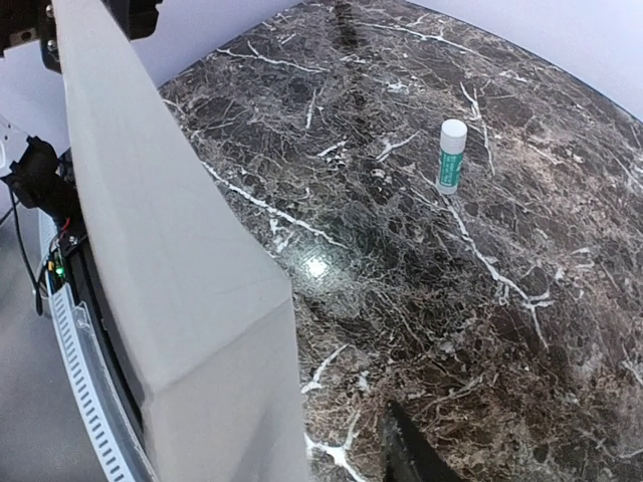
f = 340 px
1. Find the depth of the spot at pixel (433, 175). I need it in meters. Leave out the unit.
0.361
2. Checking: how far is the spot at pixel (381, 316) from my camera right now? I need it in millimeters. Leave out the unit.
303
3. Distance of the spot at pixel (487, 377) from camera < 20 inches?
Yes
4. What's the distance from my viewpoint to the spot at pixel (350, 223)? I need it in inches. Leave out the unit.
14.0
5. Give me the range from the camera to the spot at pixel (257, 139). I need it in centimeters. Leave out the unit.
44.9
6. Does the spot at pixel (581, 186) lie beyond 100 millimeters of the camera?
Yes
